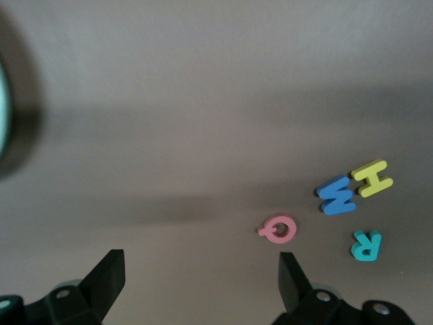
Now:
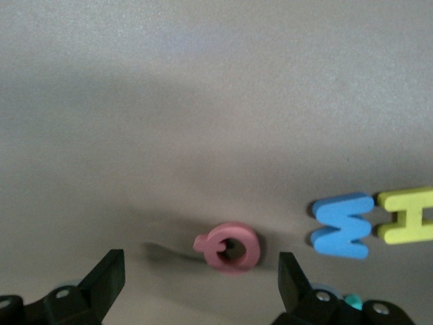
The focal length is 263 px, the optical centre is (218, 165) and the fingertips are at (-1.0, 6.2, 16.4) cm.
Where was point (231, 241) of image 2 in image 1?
[278, 224]
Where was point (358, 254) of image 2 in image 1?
[351, 208]
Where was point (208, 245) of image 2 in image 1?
[266, 230]
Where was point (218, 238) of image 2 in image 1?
[271, 225]
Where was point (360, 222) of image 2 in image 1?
[345, 191]
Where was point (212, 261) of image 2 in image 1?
[271, 238]
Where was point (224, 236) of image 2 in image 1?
[274, 223]
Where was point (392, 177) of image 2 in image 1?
[355, 161]
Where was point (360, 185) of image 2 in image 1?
[338, 171]
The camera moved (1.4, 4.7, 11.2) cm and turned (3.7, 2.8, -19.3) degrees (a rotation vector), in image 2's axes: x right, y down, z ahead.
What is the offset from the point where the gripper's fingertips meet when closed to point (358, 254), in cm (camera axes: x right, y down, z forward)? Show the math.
In image 1: (351, 208)
Lens distortion: small
Without the rotation = (351, 208) rotated by (-3.7, -2.8, 19.3) degrees = (313, 264)
Disparity in x = 313 - 358 = -45 px
Pixels from centre = 313 - 218 = 95 px
Depth = (focal length * move right - pixels from centre * move ahead) / disparity = (263 * 1.4 - 95 * 11.2) / (-45) = (368.2 - 1064) / (-45) = -695.8 / (-45) = 15.5 cm
Right of the camera = (x - centre x) * depth / focal length = (358 - 218) * 15.5 / 263 = 8.3 cm
Down from the camera = (y - centre y) * depth / focal length = (254 - 165) * 15.5 / 263 = 5.2 cm
Offset = (right, down, depth) - fingertips = (8.3, 5.2, 15.5) - (-1.0, 6.2, 16.4) = (9.3, -1.0, -0.9) cm
Would closing now pinch that exact spot? no
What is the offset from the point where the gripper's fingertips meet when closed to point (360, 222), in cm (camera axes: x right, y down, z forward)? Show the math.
In image 1: (345, 191)
Lens distortion: small
Without the rotation = (345, 191) rotated by (-3.7, -2.8, 19.3) degrees = (313, 246)
Disparity in x = 313 - 360 = -47 px
Pixels from centre = 313 - 218 = 95 px
Depth = (focal length * move right - pixels from centre * move ahead) / disparity = (263 * 1.4 - 95 * 11.2) / (-47) = (368.2 - 1064) / (-47) = -695.8 / (-47) = 14.8 cm
Right of the camera = (x - centre x) * depth / focal length = (360 - 218) * 14.8 / 263 = 8.0 cm
Down from the camera = (y - centre y) * depth / focal length = (222 - 165) * 14.8 / 263 = 3.2 cm
Offset = (right, down, depth) - fingertips = (8.0, 3.2, 14.8) - (-1.0, 6.2, 16.4) = (9.0, -3.0, -1.6) cm
Would closing now pinch that exact spot? no
